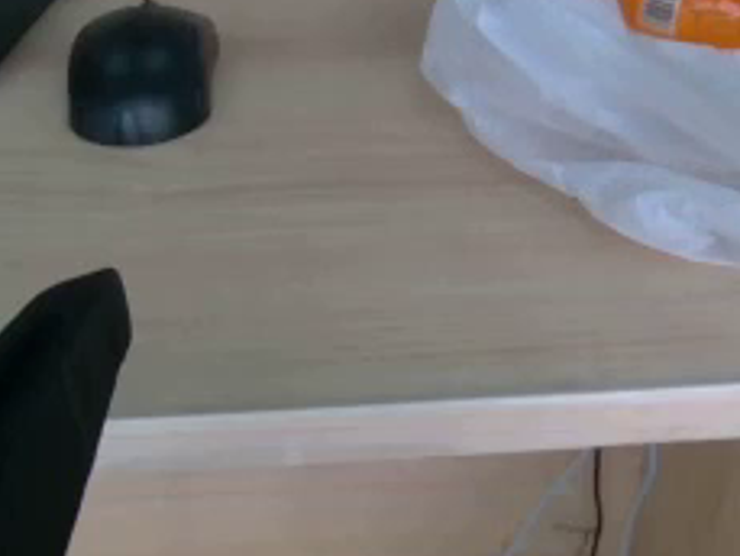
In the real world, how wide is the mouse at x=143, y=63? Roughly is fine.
Something like 5 centimetres.
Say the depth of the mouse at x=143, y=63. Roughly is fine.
It's about 38 centimetres away.
